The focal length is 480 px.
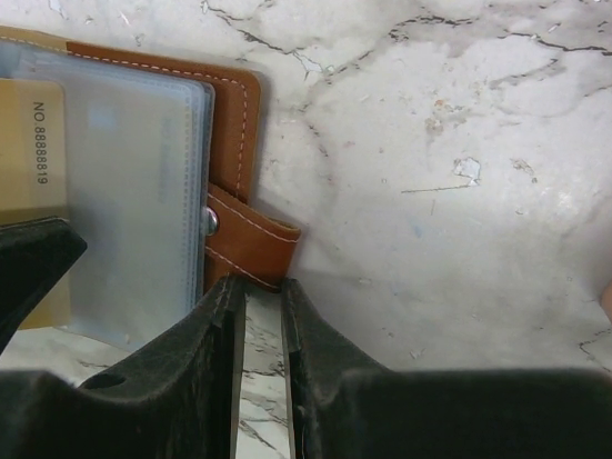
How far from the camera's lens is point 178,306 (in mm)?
159

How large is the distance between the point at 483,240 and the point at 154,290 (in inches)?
4.03

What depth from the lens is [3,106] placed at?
0.127 m

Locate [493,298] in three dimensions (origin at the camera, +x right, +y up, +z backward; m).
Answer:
(0.052, -0.019, -0.138)

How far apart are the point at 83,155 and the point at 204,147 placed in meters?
0.038

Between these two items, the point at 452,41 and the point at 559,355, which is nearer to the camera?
the point at 452,41

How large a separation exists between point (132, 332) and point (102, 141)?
2.74 inches

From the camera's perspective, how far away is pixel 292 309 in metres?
0.113

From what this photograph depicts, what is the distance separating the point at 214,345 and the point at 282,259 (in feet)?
0.178

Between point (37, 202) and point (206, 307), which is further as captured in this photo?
point (37, 202)

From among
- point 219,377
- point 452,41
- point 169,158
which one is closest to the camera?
point 219,377

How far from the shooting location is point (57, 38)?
139 mm

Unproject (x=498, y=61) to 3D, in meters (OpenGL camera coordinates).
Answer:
(0.045, 0.040, -0.116)

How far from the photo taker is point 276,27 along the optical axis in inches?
4.89

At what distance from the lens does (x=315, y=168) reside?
0.136 metres

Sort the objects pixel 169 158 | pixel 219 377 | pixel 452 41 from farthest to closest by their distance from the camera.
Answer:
pixel 169 158 > pixel 452 41 > pixel 219 377

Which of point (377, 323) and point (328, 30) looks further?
point (377, 323)

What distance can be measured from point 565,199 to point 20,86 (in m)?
0.147

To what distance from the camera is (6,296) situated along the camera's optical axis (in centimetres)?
12.6

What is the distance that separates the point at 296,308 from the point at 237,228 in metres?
0.039

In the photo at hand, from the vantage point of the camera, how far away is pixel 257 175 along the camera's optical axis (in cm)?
14.1

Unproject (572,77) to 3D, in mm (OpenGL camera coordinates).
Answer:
(61, 35, -113)

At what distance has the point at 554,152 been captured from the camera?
12.0 centimetres
